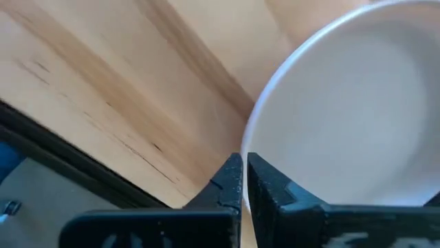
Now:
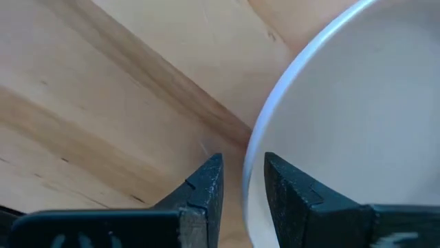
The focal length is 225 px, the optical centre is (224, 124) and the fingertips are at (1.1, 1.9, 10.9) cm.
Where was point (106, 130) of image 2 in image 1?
[144, 85]
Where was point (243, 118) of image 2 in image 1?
[248, 91]
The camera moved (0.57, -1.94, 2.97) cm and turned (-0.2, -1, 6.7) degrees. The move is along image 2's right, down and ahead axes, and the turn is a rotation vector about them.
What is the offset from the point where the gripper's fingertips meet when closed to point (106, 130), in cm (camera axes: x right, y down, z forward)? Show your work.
In image 1: (144, 85)
Lens distortion: small
With the camera's turn undone = (144, 85) rotated by (0.2, 1, -6.7) degrees = (144, 94)
Parallax in x = 144 - 106 = 38 px
Pixels from centre = 144 - 224 = -80 px
Depth = (focal length × move right - pixels from centre × move ahead) / parallax = (225 × 0.57 - (-80) × 2.97) / 38 = (128.25 - (-237.6)) / 38 = 365.85 / 38 = 9.6 cm
Right of the camera = (x - centre x) × depth / focal length = (106 - 224) × 9.6 / 225 = -5.0 cm
Down from the camera = (y - centre y) × depth / focal length = (130 - 124) × 9.6 / 225 = 0.3 cm
Offset = (right, down, depth) - fingertips = (-5.0, 0.3, 9.6) - (1.1, 1.9, 10.9) = (-6.1, -1.6, -1.3) cm
If I closed now, would that point be between the fingertips? no
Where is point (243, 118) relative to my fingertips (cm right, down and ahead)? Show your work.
In image 1: (248, 91)
Lens distortion: small
With the camera's turn undone = (248, 91) rotated by (0.2, 1, -6.7) degrees = (248, 87)
Parallax in y = 87 - 118 = -31 px
Pixels from centre = 87 - 124 = -37 px
Depth = (focal length × move down - pixels from centre × move ahead) / parallax = (225 × (-1.94) - (-37) × 2.97) / (-31) = (-436.5 - (-109.89)) / (-31) = -326.61 / (-31) = 10.5 cm
Right of the camera = (x - centre x) × depth / focal length = (243 - 224) × 10.5 / 225 = 0.9 cm
Down from the camera = (y - centre y) × depth / focal length = (118 - 124) × 10.5 / 225 = -0.3 cm
Offset = (right, down, depth) - fingertips = (0.9, -0.3, 10.5) - (1.1, 1.9, 10.9) = (-0.2, -2.2, -0.4) cm
If I closed now, would that point be between the fingertips? no
